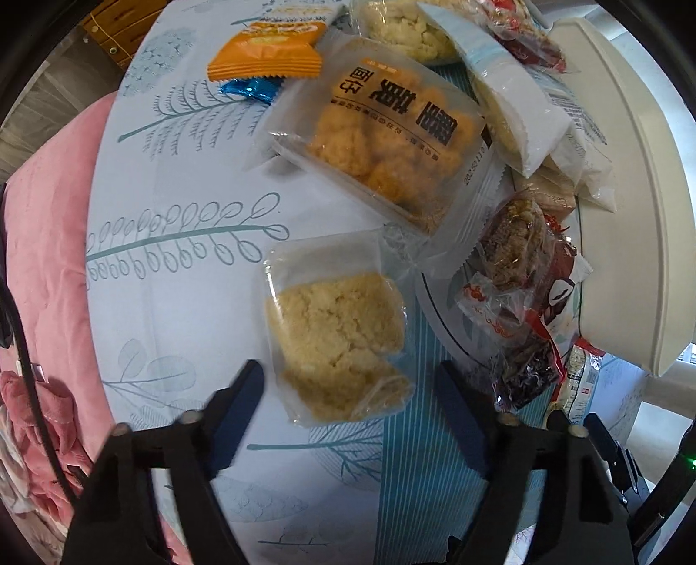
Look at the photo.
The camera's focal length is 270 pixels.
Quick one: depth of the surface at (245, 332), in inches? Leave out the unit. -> 4.8
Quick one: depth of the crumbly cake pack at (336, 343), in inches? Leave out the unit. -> 4.1
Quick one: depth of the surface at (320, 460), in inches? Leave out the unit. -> 5.2
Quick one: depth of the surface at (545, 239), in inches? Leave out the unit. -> 4.3
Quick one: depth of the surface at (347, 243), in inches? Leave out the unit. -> 4.7
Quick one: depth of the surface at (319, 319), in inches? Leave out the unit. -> 4.1
